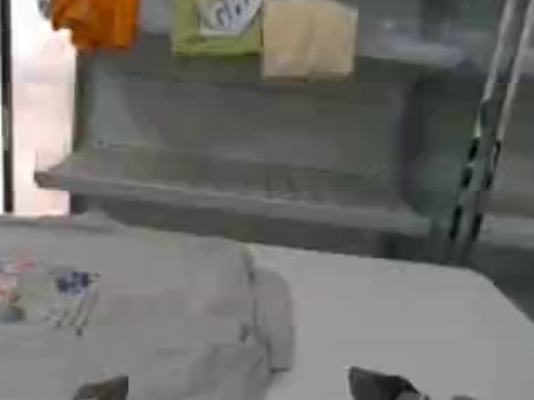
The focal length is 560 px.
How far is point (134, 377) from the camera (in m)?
0.417
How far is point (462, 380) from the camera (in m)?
0.466
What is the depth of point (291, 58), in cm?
115.1
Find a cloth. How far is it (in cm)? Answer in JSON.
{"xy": [311, 26], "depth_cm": 114.1}
